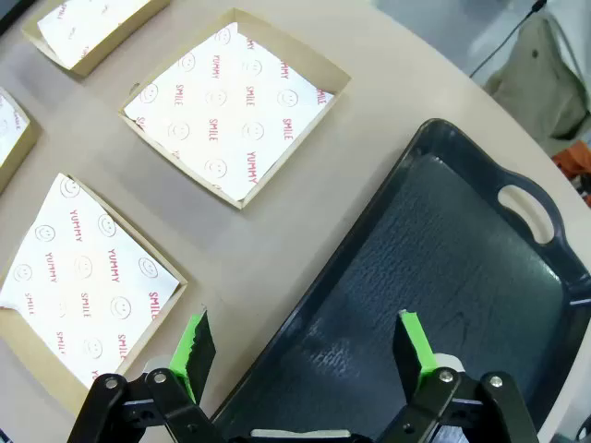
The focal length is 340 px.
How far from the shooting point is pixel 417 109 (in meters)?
0.289

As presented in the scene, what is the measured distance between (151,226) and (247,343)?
11.5 cm

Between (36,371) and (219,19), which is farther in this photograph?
(219,19)

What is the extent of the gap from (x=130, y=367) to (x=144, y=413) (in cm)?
16.7

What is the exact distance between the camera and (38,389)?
0.666 ft

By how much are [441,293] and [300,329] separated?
0.399ft

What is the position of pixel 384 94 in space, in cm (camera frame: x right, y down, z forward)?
(7.8, -12.4, 28.6)

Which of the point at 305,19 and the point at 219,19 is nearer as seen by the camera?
the point at 219,19

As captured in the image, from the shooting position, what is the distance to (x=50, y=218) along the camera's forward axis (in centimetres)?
20.6

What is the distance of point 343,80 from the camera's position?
0.856 ft

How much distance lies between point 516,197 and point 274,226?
0.791 ft

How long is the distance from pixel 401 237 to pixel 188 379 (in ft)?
0.680

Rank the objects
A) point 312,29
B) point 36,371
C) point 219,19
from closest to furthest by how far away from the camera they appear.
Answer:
point 36,371 → point 219,19 → point 312,29

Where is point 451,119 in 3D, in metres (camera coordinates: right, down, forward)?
(0.148, -0.107, 0.294)

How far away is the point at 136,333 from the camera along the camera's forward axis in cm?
22.6

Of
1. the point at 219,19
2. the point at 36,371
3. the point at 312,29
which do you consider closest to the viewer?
the point at 36,371

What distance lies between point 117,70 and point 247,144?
15.3 cm

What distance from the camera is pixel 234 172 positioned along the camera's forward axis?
249 mm

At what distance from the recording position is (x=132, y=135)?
9.85 inches

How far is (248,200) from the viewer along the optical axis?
0.793ft

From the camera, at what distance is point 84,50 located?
25.5cm

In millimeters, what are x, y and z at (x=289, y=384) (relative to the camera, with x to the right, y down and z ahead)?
(-8, 115, 231)
